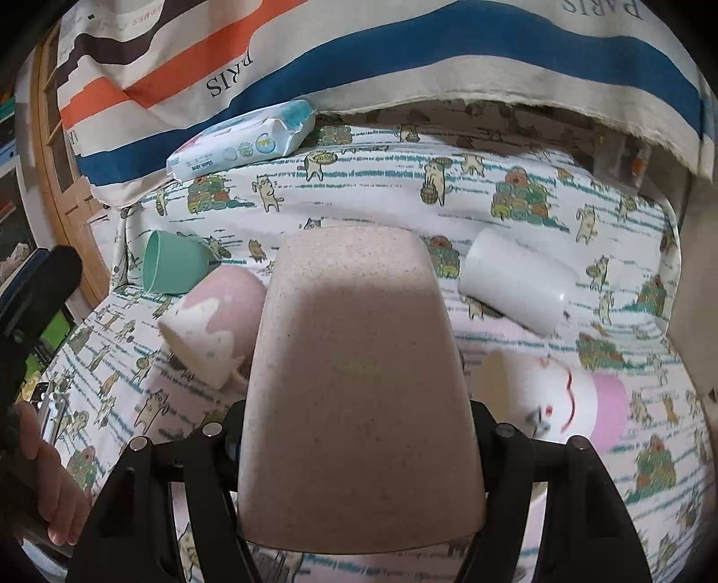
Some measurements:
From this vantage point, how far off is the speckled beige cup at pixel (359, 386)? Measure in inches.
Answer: Its depth is about 2.7 in.
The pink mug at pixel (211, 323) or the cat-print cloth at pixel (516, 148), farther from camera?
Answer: It's the cat-print cloth.
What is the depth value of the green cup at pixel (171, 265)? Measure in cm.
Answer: Somewhere near 30.9 cm.
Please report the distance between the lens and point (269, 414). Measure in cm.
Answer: Around 6.6 cm.
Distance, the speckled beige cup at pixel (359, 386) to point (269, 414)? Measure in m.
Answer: That's roughly 0.025 m.
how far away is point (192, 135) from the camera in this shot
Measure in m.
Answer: I'd say 0.343 m.
